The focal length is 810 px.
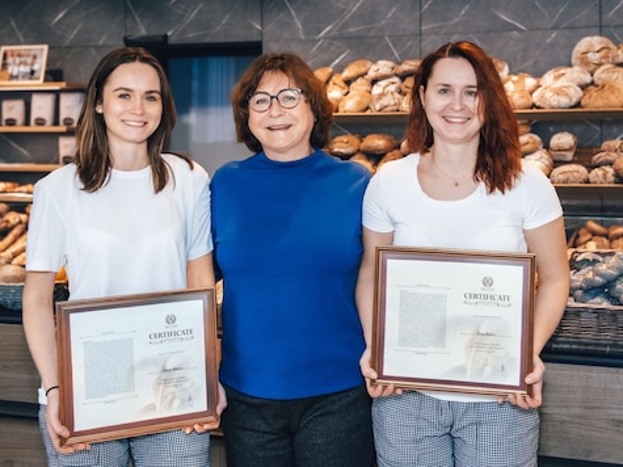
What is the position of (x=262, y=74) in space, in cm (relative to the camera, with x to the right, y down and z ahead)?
(-11, -37, 187)

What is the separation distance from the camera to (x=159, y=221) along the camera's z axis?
1.79 metres

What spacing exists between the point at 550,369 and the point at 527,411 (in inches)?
19.8

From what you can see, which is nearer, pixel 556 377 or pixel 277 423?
pixel 277 423

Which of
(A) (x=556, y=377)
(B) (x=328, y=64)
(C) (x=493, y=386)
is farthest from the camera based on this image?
(B) (x=328, y=64)

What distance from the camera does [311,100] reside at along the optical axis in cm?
189

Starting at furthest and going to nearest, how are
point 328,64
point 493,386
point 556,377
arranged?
point 328,64 → point 556,377 → point 493,386

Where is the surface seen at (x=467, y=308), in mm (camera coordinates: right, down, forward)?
(329, 159, 1694)

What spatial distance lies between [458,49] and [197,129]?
193 inches

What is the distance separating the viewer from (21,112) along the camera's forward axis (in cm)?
643

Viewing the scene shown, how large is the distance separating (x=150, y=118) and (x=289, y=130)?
31 centimetres

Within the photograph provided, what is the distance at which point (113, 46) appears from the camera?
249 inches

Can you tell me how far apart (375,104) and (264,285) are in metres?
3.45

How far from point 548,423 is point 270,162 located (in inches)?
41.6

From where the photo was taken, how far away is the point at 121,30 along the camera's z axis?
248 inches

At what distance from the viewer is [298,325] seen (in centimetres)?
182

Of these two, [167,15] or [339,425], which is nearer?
[339,425]

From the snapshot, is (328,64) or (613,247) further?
(328,64)

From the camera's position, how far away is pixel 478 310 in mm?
1690

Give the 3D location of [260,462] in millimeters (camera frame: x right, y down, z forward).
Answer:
(-116, 519, 1834)

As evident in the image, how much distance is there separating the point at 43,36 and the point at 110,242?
531 centimetres

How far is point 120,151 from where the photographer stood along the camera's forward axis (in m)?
1.83

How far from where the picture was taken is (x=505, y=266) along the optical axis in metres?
1.67
